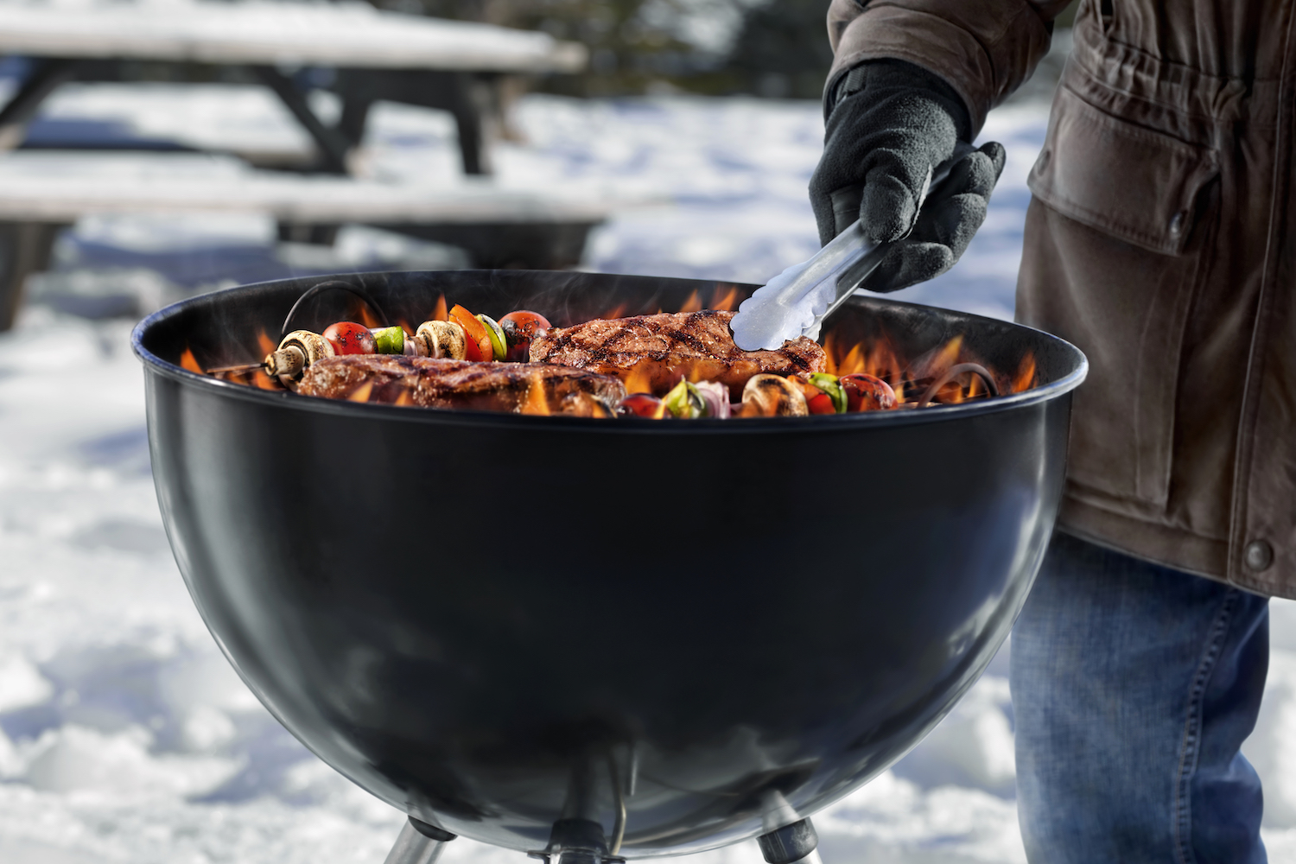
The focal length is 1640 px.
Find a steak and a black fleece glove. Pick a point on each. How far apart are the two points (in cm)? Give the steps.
Steak: at (463, 385), depth ≈ 100.9 cm
Black fleece glove: at (898, 166), depth ≈ 109.7 cm
Gap in the image plane ≈ 31.7 cm
Depth gap = 109.7 - 100.9 = 8.8 cm
Straight-line distance = sqrt(gap in the image plane^2 + depth gap^2) = sqrt(31.7^2 + 8.8^2) = 32.9 cm
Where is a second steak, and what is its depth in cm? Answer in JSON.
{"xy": [671, 352], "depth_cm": 113.4}
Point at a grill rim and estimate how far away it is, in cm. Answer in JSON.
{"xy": [604, 427], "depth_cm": 84.3}
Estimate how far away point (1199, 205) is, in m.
1.139
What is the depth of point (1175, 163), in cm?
114.2
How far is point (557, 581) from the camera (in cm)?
86.7
